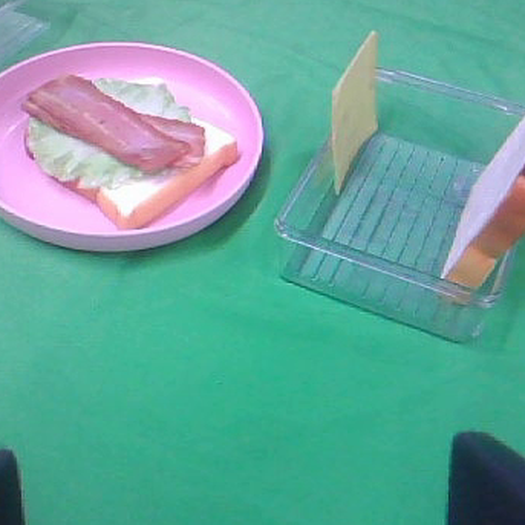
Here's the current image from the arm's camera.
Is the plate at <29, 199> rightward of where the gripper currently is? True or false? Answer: false
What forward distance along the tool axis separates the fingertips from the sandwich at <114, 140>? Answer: 16.2 inches
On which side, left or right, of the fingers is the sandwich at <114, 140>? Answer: left
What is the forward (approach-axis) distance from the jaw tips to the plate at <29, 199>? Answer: 15.6 inches
